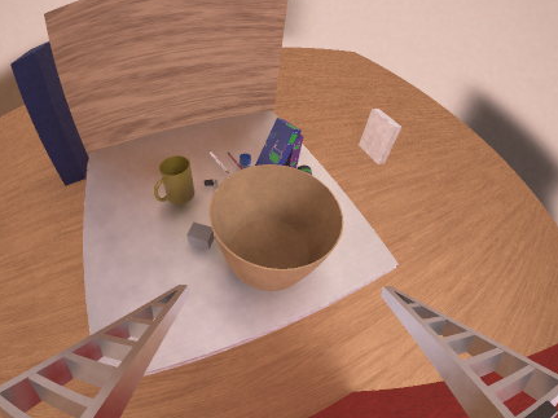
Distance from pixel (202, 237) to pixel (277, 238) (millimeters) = 169
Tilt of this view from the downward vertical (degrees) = 41
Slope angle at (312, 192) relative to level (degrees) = 82
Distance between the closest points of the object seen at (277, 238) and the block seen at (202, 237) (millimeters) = 30
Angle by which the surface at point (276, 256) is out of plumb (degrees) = 90
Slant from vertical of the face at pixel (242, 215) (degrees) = 13
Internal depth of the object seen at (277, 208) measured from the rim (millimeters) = 147
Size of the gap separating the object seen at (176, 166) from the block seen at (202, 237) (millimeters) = 92
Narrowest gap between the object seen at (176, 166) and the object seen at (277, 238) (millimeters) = 135
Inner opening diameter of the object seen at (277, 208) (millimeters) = 231
